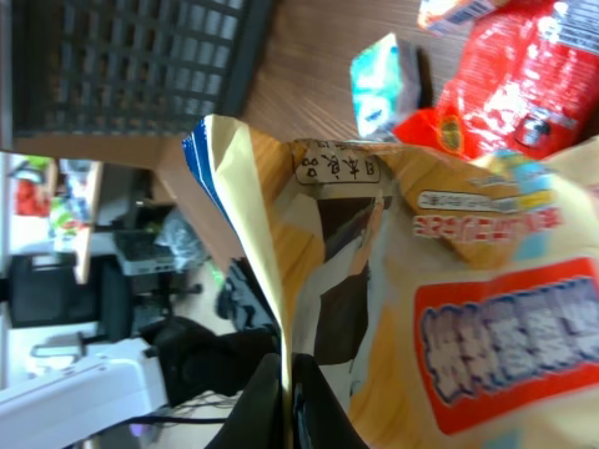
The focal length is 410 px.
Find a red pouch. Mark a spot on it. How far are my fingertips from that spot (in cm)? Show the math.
Where the fingertips would meet: at (287, 372), depth ≈ 9.5 cm
Red pouch: at (550, 48), depth ≈ 22.5 cm
Ahead = object depth - fingertip depth = 22.5 - 9.5 = 13.0 cm
Right of the fingertips ≈ 14.8 cm
Down from the fingertips ≈ -13.3 cm
Distance = sqrt(ahead^2 + right^2 + down^2) = sqrt(13.0^2 + 14.8^2 + (-13.3)^2) = 23.8 cm
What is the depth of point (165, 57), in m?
0.475
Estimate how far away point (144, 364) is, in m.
0.338
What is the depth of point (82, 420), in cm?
31.4
